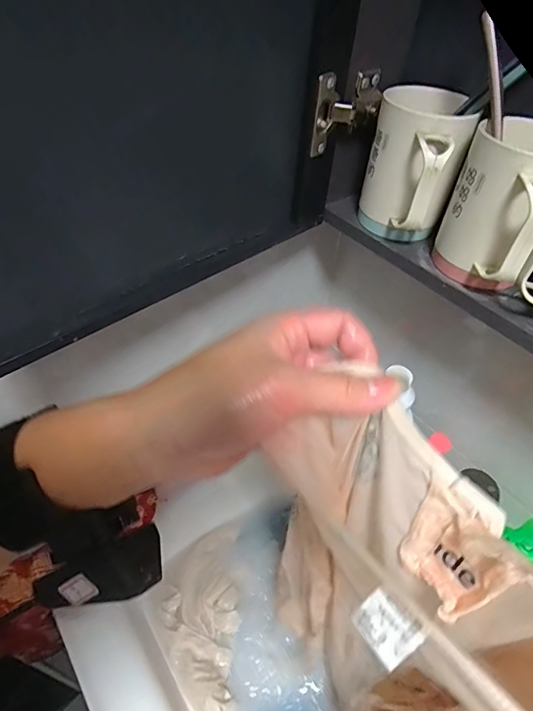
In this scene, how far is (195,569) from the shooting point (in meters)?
0.547

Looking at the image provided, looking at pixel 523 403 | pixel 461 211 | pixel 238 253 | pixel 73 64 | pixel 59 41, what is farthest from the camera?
pixel 523 403

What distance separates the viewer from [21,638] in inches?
20.13

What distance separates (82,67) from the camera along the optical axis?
0.528 ft

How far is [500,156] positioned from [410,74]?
150 millimetres

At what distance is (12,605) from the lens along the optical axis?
465 mm

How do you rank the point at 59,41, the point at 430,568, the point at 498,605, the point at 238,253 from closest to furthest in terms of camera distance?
the point at 59,41 → the point at 498,605 → the point at 430,568 → the point at 238,253

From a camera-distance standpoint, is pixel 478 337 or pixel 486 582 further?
pixel 478 337

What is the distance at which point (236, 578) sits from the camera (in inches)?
21.50

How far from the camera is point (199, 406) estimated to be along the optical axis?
0.168 m

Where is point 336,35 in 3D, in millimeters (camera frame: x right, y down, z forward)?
(51, -235, 312)

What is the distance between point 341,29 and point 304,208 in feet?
0.443

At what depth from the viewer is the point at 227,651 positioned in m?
0.490

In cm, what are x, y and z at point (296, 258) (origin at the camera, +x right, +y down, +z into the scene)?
(3.6, -11.6, 50.9)

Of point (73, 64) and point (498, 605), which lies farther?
point (498, 605)

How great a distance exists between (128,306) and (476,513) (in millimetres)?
265

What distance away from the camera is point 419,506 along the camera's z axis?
22.4cm

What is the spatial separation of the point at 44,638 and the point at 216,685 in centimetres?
23.1

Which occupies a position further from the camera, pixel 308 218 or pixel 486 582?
pixel 308 218

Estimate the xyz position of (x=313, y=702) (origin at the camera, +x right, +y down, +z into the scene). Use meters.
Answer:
(0.052, 0.380, 0.467)

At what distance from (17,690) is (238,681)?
33.78 inches

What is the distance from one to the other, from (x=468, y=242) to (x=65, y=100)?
0.946 ft

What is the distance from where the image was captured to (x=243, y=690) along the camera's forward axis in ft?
1.551
